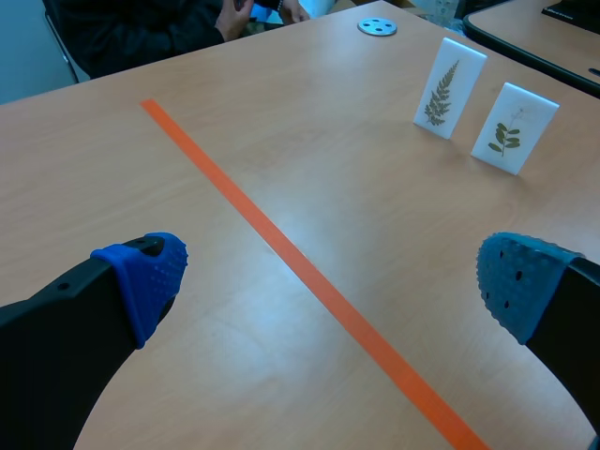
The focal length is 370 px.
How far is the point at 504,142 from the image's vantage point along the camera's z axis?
0.443 m

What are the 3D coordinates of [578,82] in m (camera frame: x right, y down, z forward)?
(0.458, -0.250, 0.605)

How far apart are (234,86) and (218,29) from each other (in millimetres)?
388

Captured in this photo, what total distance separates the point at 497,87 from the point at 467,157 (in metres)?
0.207

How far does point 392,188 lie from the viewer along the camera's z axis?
428 mm

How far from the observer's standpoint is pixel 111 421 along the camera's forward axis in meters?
0.262

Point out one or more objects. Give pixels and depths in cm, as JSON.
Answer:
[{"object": "white sprig card", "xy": [514, 127], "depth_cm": 42.7}, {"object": "white fern-leaf card", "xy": [449, 88], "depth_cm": 45.5}]

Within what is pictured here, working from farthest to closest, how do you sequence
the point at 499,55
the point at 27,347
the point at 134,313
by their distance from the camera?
the point at 499,55 > the point at 134,313 > the point at 27,347

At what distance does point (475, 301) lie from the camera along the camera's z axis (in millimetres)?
340

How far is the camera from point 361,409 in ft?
0.906

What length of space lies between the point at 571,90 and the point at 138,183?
672 mm

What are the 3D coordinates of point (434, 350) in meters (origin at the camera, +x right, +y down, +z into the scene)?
(0.111, 0.099, 0.309)

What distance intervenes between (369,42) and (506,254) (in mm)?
665

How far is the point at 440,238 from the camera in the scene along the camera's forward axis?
38.5cm

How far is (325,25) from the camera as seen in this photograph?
690mm

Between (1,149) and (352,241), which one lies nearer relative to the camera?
(352,241)

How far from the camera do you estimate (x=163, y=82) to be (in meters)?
0.538

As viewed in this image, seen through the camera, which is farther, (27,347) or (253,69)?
(253,69)
